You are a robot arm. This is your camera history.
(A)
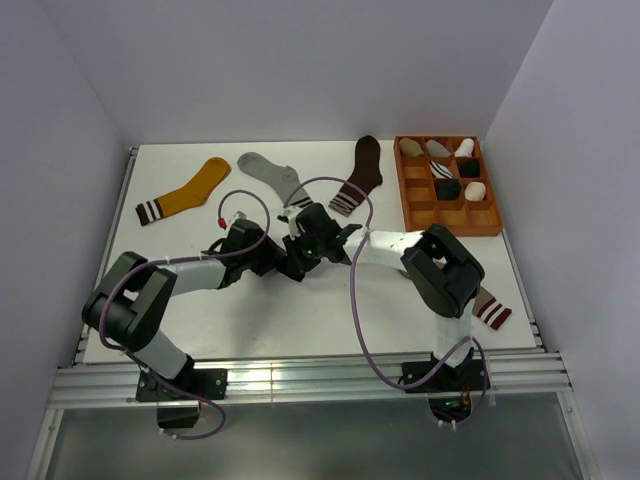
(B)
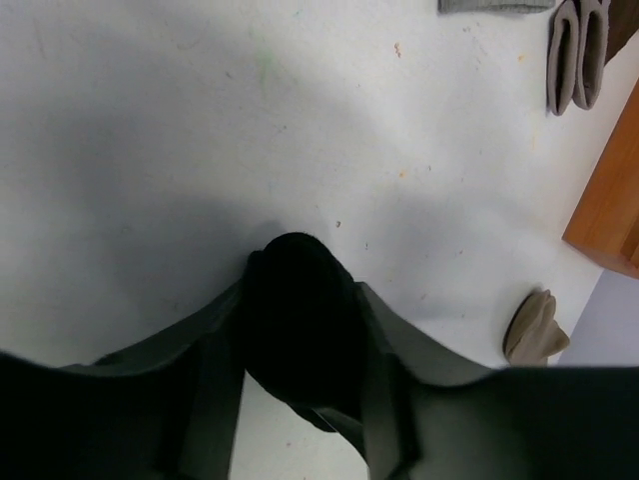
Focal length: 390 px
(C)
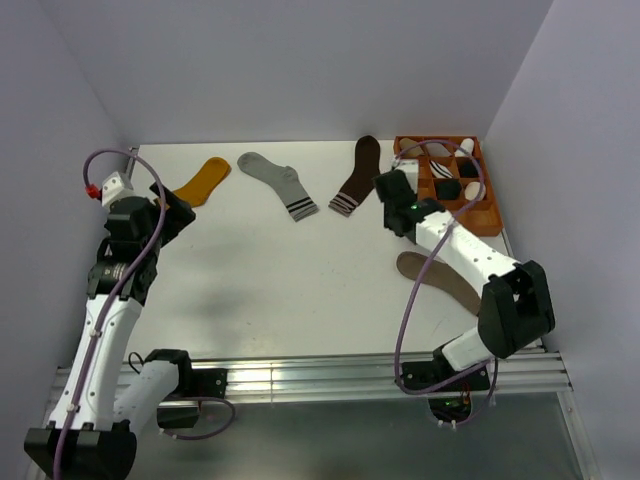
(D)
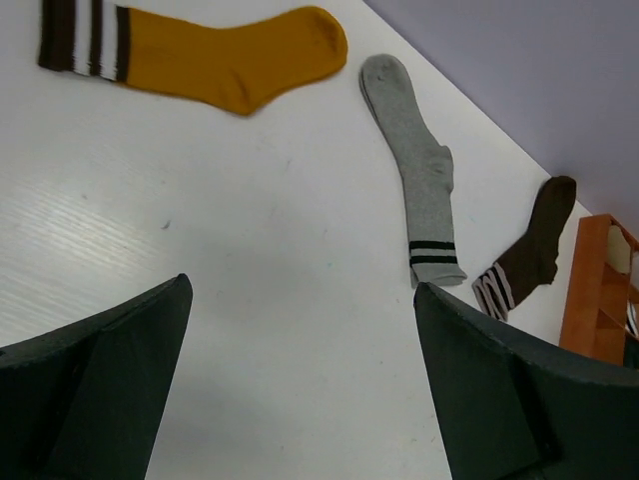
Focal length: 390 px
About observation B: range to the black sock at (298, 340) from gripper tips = 2.7 cm
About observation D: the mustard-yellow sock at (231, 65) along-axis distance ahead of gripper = 31.3 cm
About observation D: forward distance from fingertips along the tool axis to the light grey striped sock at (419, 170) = 31.8 cm
